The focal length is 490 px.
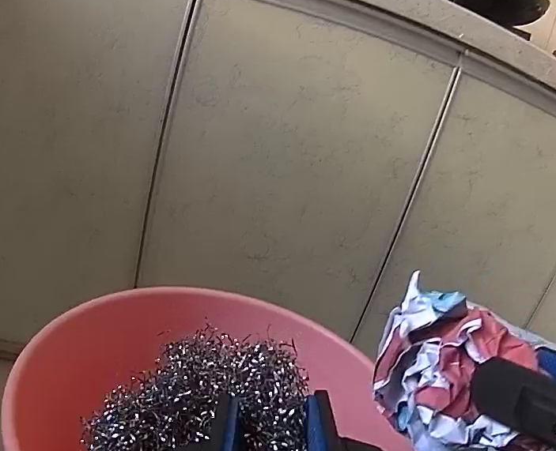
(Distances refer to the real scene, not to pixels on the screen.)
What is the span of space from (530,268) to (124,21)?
0.848 m

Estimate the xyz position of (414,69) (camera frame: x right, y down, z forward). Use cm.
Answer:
(20.3, -23.8, 69.0)

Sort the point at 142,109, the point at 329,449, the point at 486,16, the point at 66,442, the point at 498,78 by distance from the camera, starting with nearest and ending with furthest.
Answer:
1. the point at 329,449
2. the point at 66,442
3. the point at 142,109
4. the point at 498,78
5. the point at 486,16

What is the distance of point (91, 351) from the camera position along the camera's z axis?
282 mm

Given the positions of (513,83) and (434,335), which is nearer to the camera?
(434,335)

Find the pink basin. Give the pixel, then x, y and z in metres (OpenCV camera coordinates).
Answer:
[42, 445], at (-0.122, 0.110, 0.210)

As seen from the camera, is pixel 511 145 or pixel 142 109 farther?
pixel 511 145

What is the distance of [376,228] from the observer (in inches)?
31.29

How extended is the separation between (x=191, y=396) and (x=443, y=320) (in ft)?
0.287

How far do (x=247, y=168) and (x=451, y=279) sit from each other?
1.437ft

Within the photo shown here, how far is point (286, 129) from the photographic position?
0.702m

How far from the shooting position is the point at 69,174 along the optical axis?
0.674 meters

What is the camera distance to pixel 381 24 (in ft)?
2.143

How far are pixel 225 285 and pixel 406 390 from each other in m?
0.655

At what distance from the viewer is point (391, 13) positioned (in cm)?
64.5

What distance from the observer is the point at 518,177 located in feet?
2.605

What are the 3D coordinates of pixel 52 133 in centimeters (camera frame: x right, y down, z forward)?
(-32.3, -13.9, 64.4)

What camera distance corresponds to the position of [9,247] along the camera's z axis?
701mm
